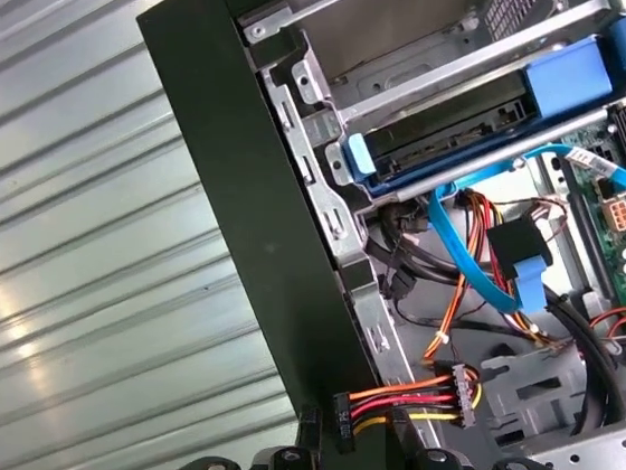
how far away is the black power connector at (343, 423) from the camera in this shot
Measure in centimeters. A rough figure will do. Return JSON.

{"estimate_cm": 15}

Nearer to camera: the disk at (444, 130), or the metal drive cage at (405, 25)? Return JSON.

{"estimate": "disk"}

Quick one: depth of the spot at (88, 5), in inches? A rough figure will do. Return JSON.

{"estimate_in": 14}

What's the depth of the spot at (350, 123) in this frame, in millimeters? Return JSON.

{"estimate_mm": 184}

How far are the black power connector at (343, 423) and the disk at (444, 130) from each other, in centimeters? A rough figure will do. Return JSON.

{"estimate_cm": 12}

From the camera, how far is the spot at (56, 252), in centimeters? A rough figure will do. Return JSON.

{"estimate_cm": 38}

